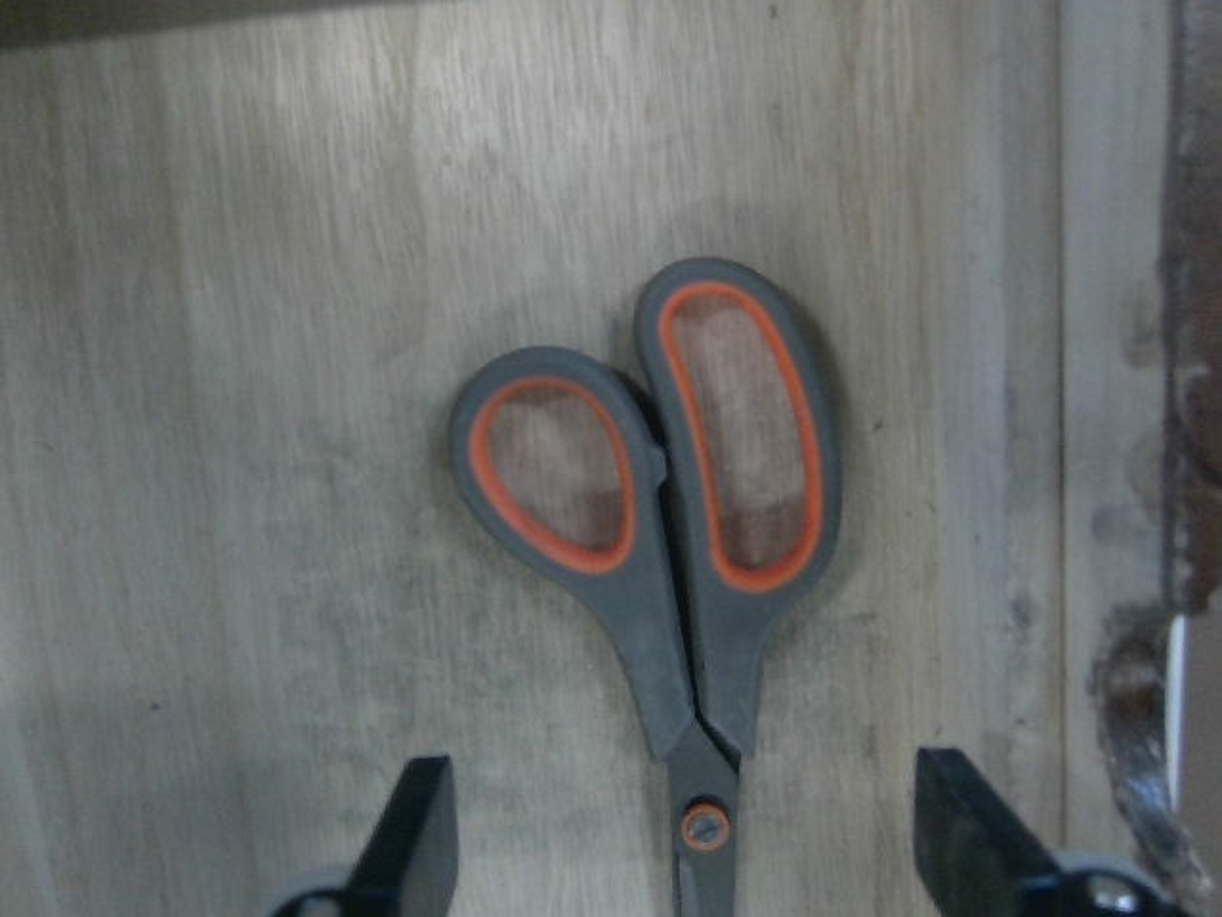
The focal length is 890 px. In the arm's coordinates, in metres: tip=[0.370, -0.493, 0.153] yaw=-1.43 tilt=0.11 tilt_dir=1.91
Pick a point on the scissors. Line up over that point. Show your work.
Scissors: pixel (678, 631)
Spot straight below the gripper: (686, 715)
Offset right in the picture ≈ -0.001 m
Offset up in the picture ≈ 0.018 m
Picture right, in the arm's axes = (cos(yaw), sin(yaw)) = (cos(-1.43), sin(-1.43)) = (0.140, -0.990)
Picture up, in the arm's axes = (-sin(yaw), cos(yaw)) = (0.990, 0.140)
Move = offset right × picture right + offset up × picture up = -0.001 × (0.140, -0.990) + 0.018 × (0.990, 0.140) = (0.018, 0.004) m
Target = tip + move = (0.370, -0.493) + (0.018, 0.004) = (0.388, -0.489) m
Length of the move = √(0.018² + 0.004²) = 0.018 m
Lined up already (within 0.02 m)? 0.018 < 0.02, so yes
